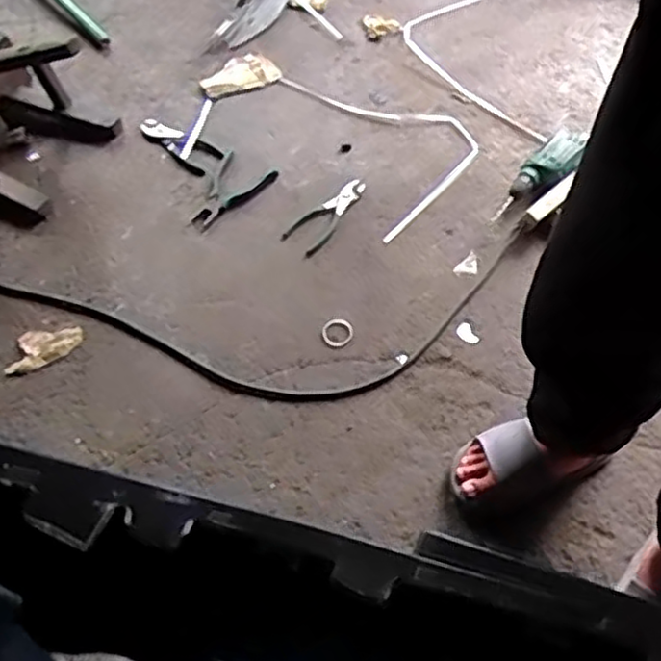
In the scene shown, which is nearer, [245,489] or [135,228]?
[245,489]

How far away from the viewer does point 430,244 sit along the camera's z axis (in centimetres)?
132.3

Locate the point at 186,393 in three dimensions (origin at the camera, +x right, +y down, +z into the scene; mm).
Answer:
(-241, 105, 1234)

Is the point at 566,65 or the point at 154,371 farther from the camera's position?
the point at 566,65

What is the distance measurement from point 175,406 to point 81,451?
16.1 centimetres

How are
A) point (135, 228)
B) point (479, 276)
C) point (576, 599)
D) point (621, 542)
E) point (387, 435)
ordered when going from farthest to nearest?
point (135, 228) → point (479, 276) → point (387, 435) → point (621, 542) → point (576, 599)

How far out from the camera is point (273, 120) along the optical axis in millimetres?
1527

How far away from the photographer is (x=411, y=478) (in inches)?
43.96

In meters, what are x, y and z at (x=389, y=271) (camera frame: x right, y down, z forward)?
(0.107, -0.105, 1.295)

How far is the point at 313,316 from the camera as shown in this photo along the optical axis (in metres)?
1.266

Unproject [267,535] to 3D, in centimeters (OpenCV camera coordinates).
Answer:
(-3.2, 10.7, 38.1)

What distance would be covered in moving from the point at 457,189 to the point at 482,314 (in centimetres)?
28.8

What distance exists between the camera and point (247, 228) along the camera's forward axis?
138.7cm

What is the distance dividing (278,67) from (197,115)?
8.20 inches

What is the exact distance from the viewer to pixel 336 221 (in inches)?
53.73

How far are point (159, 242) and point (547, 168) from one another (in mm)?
745

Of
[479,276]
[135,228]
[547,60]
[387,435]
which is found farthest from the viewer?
[547,60]

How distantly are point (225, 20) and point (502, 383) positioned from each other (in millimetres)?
1069

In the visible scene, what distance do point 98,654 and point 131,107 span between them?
143.4 centimetres

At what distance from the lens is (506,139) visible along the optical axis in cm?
144.2

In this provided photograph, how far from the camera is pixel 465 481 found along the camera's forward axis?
1071 mm

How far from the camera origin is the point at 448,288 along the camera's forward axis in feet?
4.183

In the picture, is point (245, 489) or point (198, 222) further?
point (198, 222)
